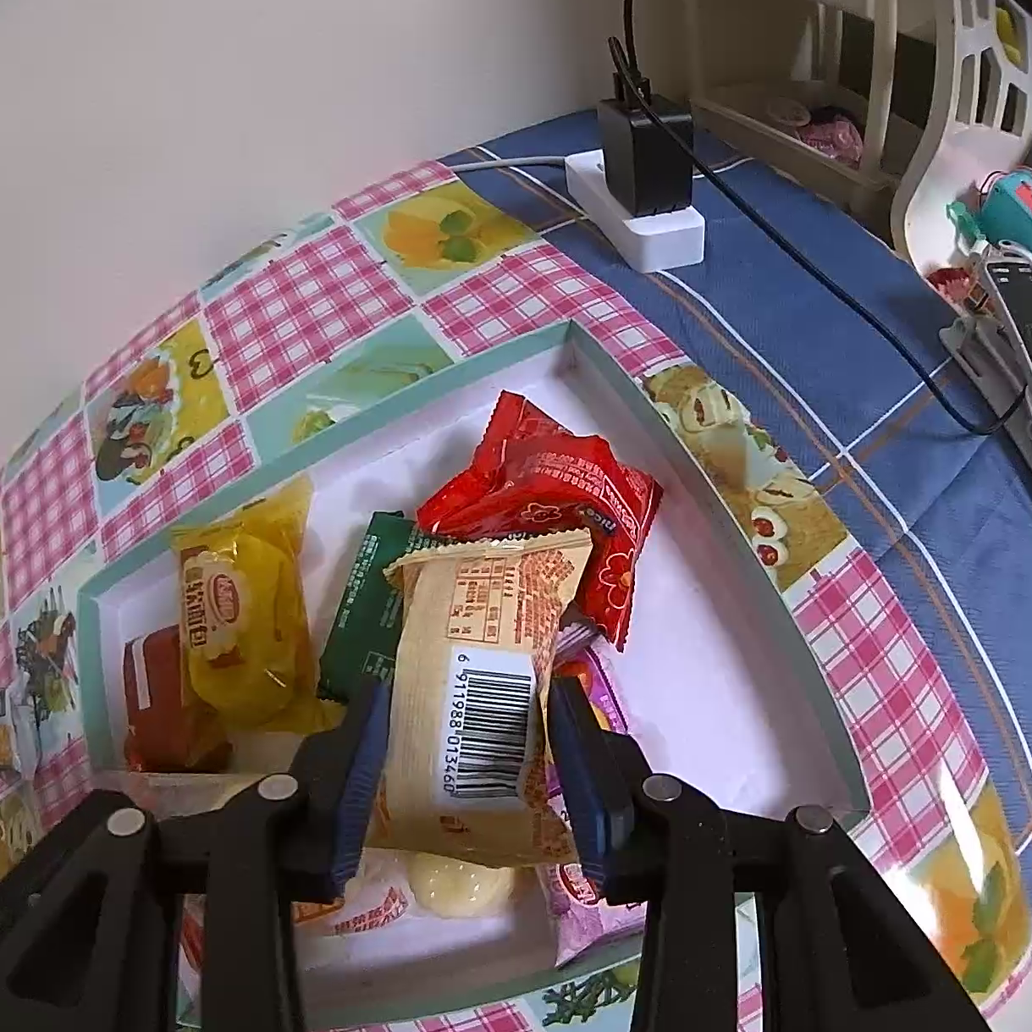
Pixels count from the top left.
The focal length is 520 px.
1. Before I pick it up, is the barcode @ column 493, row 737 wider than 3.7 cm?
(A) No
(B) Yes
A
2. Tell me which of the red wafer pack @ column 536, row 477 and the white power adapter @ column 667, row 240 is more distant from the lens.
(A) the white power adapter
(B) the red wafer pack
A
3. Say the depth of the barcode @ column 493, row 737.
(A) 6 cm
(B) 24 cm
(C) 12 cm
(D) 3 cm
C
